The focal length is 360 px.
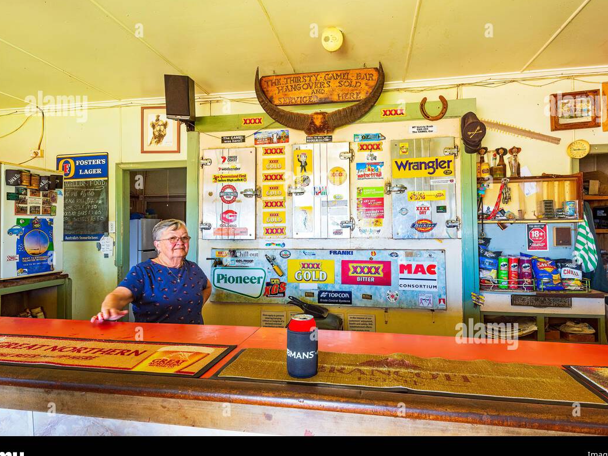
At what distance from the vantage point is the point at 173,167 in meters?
4.29

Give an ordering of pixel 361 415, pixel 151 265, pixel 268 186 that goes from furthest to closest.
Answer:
pixel 268 186, pixel 151 265, pixel 361 415

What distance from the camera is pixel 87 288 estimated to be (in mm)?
4522

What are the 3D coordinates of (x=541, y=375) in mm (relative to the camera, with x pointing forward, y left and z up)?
(1106, -734, -452)

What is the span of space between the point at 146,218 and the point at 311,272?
11.5 ft

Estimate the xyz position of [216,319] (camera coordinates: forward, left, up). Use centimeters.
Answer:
(380, 90, -94)

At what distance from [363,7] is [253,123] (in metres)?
1.68

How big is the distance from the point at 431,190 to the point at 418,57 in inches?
47.9

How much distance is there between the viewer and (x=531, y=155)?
11.3ft

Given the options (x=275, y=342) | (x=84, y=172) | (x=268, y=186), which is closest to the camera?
(x=275, y=342)

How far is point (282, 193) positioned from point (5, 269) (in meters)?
2.67

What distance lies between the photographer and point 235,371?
1179 millimetres

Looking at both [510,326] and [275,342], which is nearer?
[275,342]

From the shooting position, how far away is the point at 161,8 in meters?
2.43

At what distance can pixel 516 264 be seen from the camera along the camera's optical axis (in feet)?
10.8

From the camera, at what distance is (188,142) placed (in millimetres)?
3845

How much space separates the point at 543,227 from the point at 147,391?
3645 mm

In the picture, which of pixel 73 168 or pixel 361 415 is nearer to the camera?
pixel 361 415

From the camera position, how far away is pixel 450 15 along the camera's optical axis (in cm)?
248

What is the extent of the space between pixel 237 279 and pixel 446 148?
2.43 metres

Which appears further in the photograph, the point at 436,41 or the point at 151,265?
the point at 436,41

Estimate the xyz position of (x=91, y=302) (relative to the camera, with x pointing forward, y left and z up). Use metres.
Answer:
(4.51, 2.60, -0.90)

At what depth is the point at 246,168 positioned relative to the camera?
371cm
